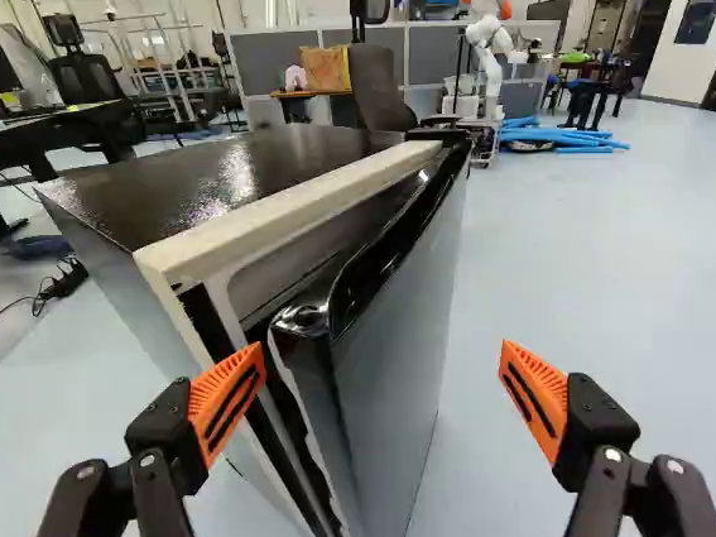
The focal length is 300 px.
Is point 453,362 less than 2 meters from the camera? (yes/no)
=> yes
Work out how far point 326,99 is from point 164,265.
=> 3.53 meters
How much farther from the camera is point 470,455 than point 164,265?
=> 0.57 meters
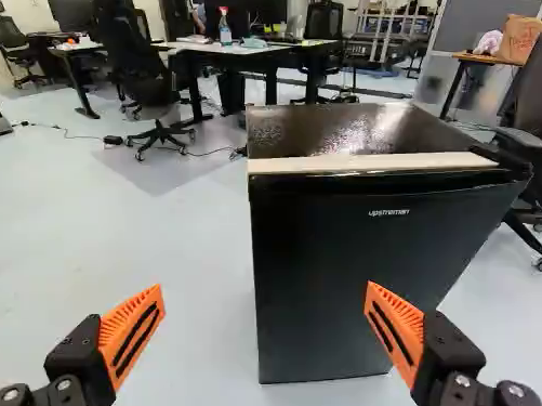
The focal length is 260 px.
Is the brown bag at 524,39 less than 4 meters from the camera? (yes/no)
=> yes
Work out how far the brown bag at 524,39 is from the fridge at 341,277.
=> 2.84 meters
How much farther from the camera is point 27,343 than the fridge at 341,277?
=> 0.39 meters
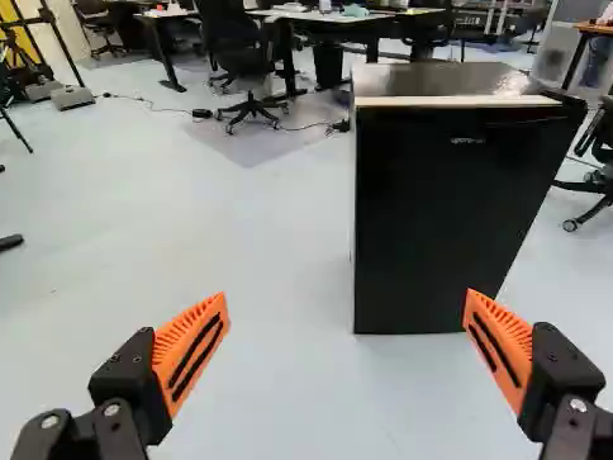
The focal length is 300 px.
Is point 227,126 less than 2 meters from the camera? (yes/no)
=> no
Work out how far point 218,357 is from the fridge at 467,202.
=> 0.93 meters
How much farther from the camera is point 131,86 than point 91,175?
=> 1.79 meters
